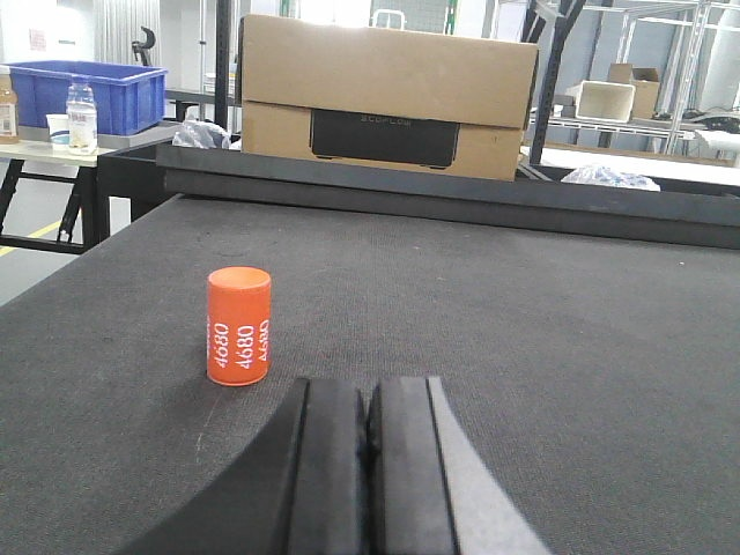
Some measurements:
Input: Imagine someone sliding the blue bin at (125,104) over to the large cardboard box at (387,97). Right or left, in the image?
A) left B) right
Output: B
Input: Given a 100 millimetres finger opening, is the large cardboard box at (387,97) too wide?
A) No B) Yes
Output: B
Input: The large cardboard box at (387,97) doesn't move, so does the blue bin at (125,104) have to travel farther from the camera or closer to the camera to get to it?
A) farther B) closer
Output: B
